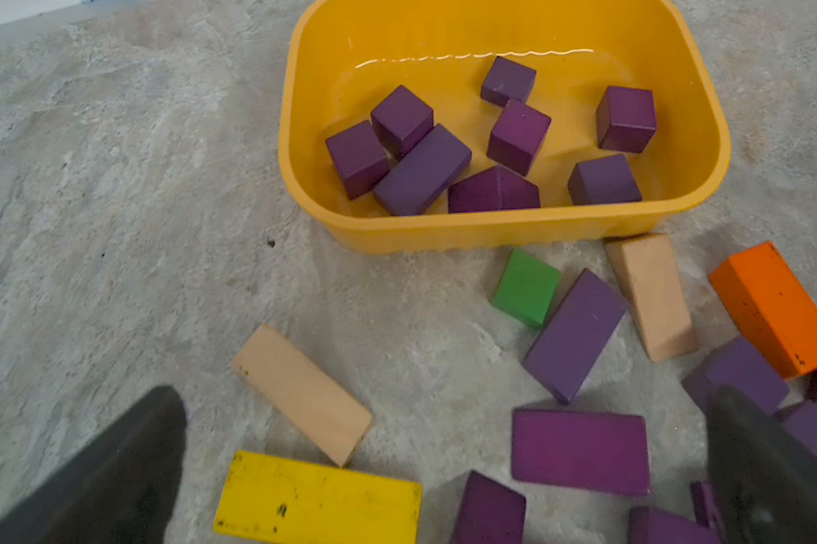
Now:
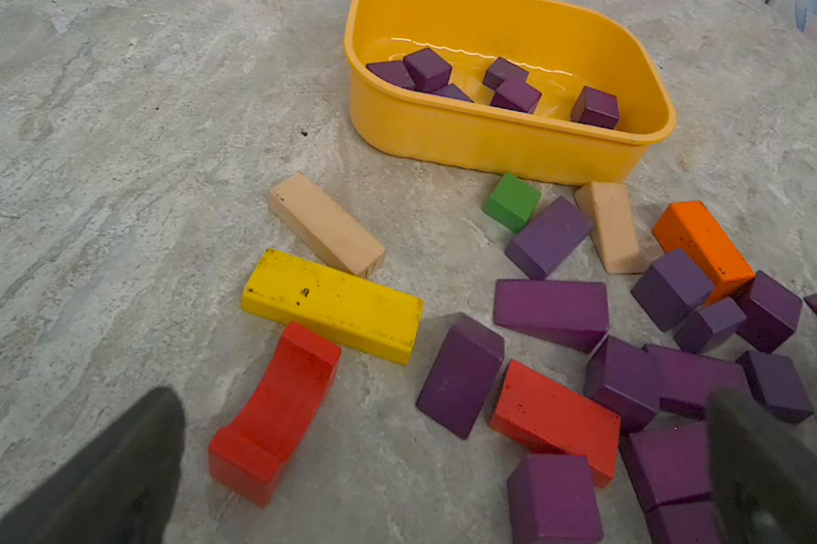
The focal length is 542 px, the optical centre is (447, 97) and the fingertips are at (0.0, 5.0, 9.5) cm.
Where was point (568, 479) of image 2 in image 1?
out of view
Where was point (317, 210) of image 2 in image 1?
[288, 379]
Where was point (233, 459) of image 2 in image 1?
out of view
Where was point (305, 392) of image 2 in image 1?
out of view
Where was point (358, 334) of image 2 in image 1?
out of view
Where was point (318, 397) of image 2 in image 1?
out of view
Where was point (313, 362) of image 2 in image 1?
out of view
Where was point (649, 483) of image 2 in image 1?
out of view
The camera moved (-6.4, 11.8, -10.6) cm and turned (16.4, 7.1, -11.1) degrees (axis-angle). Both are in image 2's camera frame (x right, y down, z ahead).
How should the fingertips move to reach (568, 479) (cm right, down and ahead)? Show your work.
Match in image 1: out of view, so can't triangulate
Estimated depth: about 23.1 cm
Right of the camera: about 5.2 cm
Down from the camera: about 15.2 cm
From the fingertips = (right, down, depth) - fingertips = (5.2, 15.2, 23.1) - (0.0, 5.0, 9.5) = (5.2, 10.2, 13.6) cm
Between the fingers? no
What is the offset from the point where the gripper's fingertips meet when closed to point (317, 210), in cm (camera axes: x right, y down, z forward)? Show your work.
Match in image 1: (288, 379)
Lens distortion: small
Corrected for the turn = (288, 379) rotated by (-16.4, -7.1, 11.1) degrees = (80, 586)
Shift in y = 586 - 210 = 376 px
Pixels from centre = 586 - 97 = 489 px
Depth = (focal length * move down - pixels from centre * move ahead) / shift = (542 * 11.8 - 489 * (-10.6)) / 376 = (6395.6 - (-5183.4)) / 376 = 11579 / 376 = 30.8 cm
Right of the camera: about -7.4 cm
Down from the camera: about 6.0 cm
From the fingertips = (right, down, depth) - fingertips = (-7.4, 6.0, 30.8) - (0.0, 5.0, 9.5) = (-7.4, 1.0, 21.3) cm
Between the fingers? no
